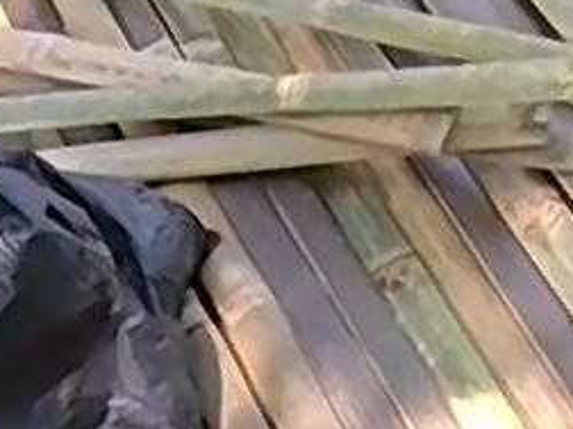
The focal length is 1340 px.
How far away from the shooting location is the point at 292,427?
660mm

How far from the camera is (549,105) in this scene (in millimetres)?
725

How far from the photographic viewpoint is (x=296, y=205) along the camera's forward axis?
0.754 metres

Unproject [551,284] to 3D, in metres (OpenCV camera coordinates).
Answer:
(0.139, 0.037, 0.706)

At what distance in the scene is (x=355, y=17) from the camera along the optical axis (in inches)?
32.19

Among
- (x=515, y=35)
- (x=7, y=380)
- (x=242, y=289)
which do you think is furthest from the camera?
(x=515, y=35)

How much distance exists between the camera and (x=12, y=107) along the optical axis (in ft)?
2.566

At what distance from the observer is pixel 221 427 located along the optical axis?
2.189ft

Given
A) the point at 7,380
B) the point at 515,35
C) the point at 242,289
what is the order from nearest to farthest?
the point at 7,380
the point at 242,289
the point at 515,35

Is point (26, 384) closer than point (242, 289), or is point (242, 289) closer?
point (26, 384)

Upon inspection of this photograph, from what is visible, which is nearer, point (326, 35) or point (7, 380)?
point (7, 380)

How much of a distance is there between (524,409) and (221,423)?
0.151 meters

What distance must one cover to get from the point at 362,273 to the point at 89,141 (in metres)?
0.180

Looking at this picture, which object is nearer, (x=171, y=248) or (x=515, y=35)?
(x=171, y=248)

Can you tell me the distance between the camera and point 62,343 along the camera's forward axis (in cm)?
63.3

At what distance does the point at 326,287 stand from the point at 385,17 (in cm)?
18.9

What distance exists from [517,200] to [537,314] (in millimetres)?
72

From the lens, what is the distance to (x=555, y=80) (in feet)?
2.306

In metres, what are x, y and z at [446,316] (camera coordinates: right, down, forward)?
(0.084, 0.054, 0.705)

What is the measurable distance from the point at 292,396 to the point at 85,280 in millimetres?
124

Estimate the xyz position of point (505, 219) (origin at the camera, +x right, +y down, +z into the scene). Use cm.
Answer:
(12.0, 0.3, 73.4)

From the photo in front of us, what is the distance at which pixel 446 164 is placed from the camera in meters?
0.762

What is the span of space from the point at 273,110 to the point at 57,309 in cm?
18.7
